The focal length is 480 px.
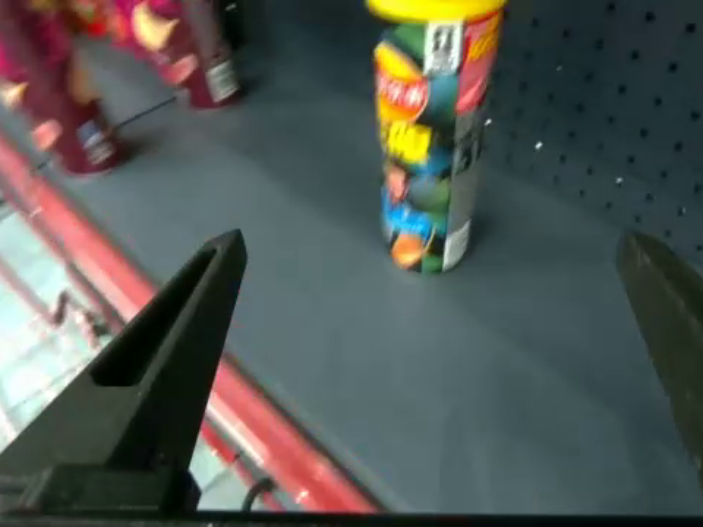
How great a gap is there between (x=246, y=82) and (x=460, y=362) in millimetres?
406

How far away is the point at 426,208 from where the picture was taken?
0.303 metres

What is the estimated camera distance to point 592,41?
12.63 inches

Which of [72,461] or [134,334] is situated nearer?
[72,461]

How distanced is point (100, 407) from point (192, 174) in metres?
0.411

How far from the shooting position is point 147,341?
0.294 ft

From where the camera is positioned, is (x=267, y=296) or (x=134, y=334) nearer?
(x=134, y=334)

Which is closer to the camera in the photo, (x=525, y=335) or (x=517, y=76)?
(x=525, y=335)

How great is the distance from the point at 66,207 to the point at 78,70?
114 millimetres

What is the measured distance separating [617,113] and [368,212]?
0.670 ft

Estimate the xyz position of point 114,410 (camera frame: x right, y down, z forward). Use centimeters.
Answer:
(-3.5, 2.2, 7.4)

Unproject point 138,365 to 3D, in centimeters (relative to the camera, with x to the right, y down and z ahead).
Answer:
(-3.7, 1.8, 8.7)

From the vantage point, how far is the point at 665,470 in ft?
0.864

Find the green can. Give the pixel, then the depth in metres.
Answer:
[428,147], 0.259 metres

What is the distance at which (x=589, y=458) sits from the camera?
0.271 m

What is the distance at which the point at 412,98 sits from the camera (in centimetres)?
23.3

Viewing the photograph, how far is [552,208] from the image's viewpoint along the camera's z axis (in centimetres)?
39.9

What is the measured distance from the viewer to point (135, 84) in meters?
0.566
